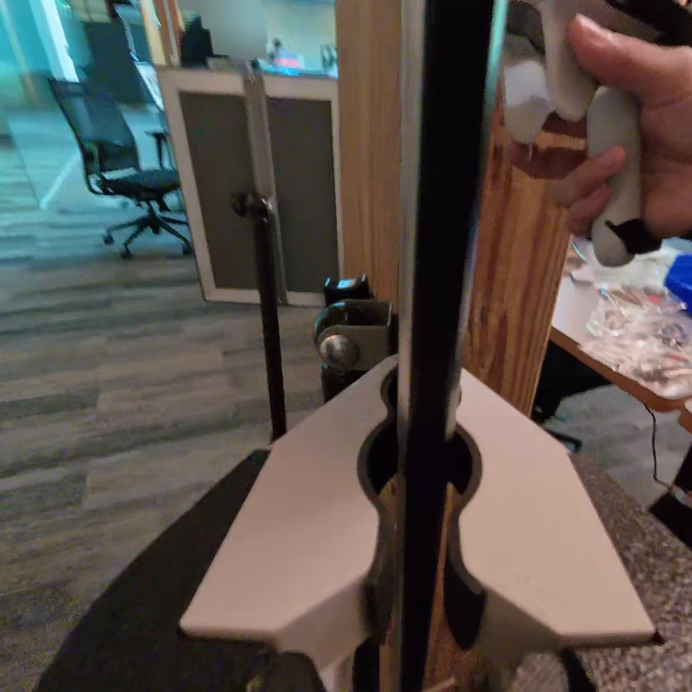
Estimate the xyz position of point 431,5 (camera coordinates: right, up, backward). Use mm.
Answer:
(11, 38, -60)

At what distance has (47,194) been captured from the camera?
5.032 metres

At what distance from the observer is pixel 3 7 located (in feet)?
15.968

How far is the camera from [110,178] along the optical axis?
355.2cm

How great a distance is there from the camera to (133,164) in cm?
390.0

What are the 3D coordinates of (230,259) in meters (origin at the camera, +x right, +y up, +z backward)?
(-0.166, 0.120, -0.791)

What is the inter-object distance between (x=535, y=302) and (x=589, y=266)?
1026mm

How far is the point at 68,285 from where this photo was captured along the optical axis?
324.4 cm

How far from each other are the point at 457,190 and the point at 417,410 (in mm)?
37

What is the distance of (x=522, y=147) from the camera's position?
286 mm

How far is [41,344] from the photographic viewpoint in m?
2.572

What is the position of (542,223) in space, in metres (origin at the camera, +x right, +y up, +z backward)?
(0.180, 0.106, -0.423)

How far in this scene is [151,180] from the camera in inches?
145.42

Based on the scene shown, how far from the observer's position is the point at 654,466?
1578 mm

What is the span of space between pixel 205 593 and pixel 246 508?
0.056ft
